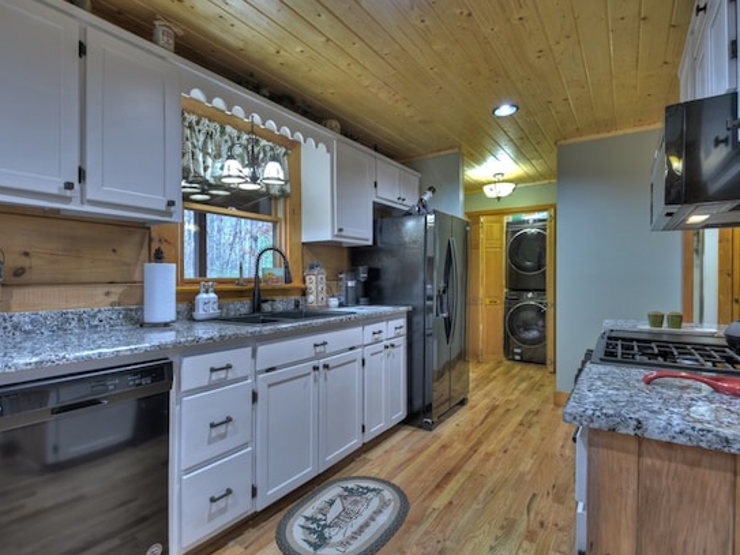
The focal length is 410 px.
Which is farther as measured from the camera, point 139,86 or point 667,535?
point 139,86

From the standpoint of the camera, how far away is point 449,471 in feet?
8.24

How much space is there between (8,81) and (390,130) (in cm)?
257

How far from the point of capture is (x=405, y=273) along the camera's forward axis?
3.29 metres

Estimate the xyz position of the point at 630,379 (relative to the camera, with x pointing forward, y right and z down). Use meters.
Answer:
(1.09, 0.65, 0.26)

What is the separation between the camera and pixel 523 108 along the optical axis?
9.95 ft

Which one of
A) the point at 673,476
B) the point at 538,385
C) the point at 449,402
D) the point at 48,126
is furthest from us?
the point at 538,385

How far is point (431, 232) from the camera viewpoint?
3.18 meters

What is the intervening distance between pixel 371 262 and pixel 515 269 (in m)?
2.97

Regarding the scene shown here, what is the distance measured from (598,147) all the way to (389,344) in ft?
8.00

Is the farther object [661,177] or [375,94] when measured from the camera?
[375,94]

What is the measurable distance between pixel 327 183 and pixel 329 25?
1107 mm

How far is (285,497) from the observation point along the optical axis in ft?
6.93

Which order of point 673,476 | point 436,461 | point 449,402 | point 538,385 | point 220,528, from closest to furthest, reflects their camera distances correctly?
point 673,476, point 220,528, point 436,461, point 449,402, point 538,385

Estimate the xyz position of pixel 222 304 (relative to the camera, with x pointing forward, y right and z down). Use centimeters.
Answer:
(242, -88, 16)

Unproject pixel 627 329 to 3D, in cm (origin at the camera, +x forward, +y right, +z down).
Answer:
(219, 130, 26)

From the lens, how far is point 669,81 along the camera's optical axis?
2.65 metres

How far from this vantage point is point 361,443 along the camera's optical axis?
2.65 metres

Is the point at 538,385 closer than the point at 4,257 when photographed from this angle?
No

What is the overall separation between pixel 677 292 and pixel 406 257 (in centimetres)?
209

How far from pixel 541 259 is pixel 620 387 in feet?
15.9

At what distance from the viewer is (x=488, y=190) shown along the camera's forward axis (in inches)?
189

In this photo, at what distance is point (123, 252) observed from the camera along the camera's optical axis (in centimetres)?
194
